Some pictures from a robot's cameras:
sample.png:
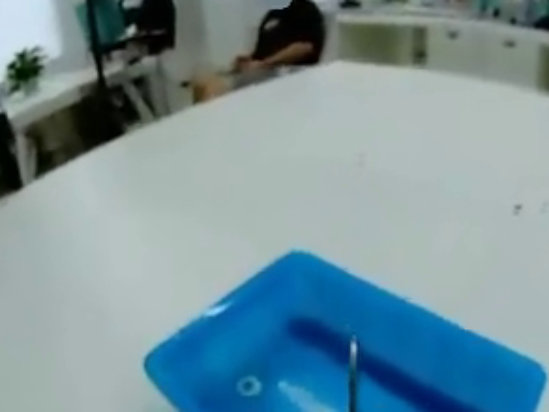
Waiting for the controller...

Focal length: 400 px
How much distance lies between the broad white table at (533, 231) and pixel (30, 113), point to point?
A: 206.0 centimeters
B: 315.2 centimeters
A

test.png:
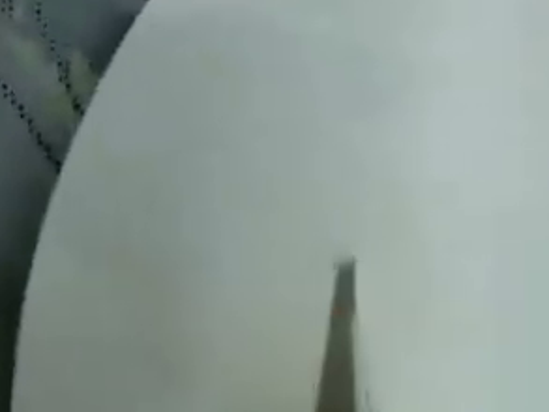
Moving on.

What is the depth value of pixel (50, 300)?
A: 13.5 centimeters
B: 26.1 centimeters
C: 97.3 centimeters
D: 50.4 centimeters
A

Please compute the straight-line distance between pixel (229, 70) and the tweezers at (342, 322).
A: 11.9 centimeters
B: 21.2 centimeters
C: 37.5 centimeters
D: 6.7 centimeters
A

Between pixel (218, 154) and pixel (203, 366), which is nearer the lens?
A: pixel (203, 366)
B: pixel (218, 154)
A

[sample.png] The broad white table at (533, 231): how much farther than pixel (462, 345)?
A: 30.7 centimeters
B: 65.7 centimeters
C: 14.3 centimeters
C

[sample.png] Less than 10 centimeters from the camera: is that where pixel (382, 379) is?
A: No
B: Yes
A

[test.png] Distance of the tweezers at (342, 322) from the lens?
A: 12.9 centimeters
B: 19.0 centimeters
A

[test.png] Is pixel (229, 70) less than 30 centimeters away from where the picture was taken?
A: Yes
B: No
A

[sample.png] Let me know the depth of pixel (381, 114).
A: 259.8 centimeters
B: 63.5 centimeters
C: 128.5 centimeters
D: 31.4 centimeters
B

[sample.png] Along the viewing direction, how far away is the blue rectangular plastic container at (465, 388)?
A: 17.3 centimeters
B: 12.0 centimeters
A

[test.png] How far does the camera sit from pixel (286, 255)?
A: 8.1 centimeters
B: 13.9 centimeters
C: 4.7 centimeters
B

